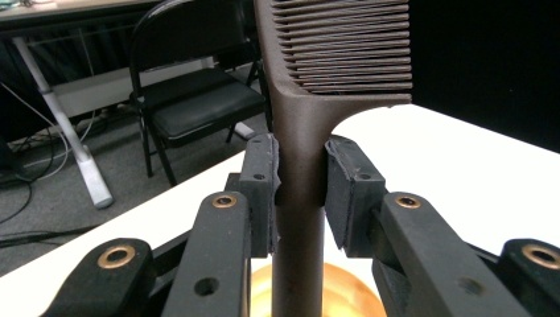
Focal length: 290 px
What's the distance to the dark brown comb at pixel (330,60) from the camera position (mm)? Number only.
100

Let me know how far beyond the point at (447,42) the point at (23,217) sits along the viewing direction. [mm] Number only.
232

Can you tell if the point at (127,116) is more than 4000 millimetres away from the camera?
No

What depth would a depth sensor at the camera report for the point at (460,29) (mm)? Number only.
886

